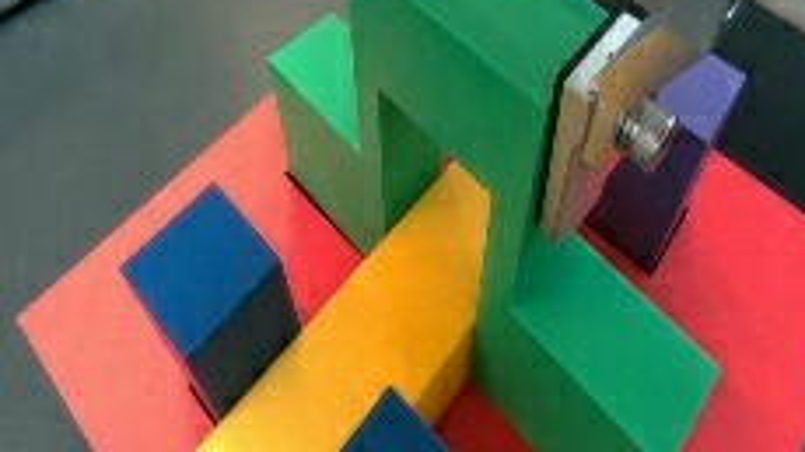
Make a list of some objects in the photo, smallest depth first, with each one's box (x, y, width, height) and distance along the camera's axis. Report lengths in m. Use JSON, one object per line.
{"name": "blue block", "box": [122, 186, 176, 231], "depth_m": 0.139}
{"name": "purple block", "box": [588, 56, 158, 217], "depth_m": 0.195}

